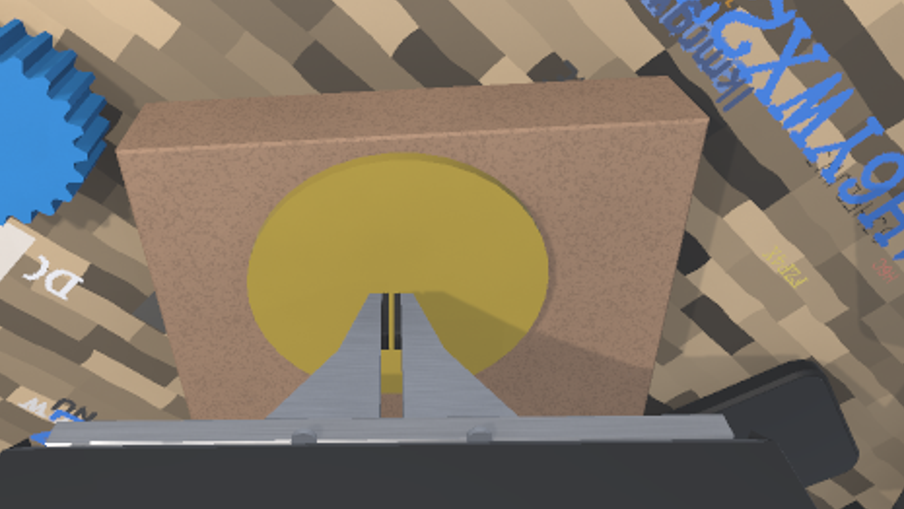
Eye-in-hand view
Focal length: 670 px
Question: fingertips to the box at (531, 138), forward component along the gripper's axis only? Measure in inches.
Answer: About 0.6 inches, forward only.

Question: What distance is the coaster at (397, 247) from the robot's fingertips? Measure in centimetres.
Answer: 1.4 centimetres, roughly.

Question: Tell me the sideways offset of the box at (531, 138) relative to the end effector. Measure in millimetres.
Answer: That's 37 millimetres right.

